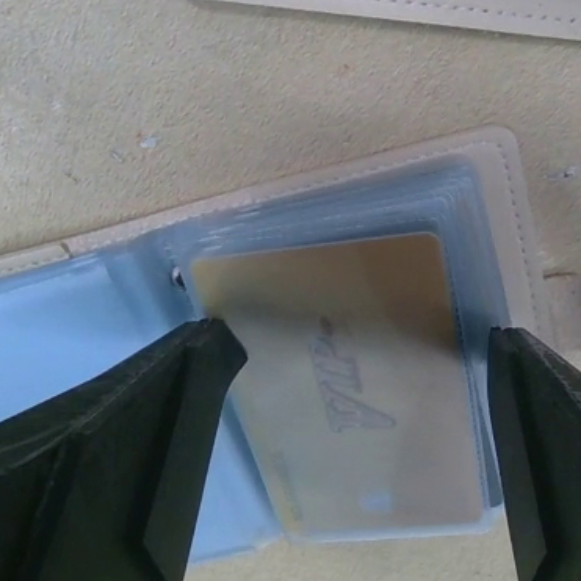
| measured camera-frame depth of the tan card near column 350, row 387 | 15.3 cm |
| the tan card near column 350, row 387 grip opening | 5.4 cm |
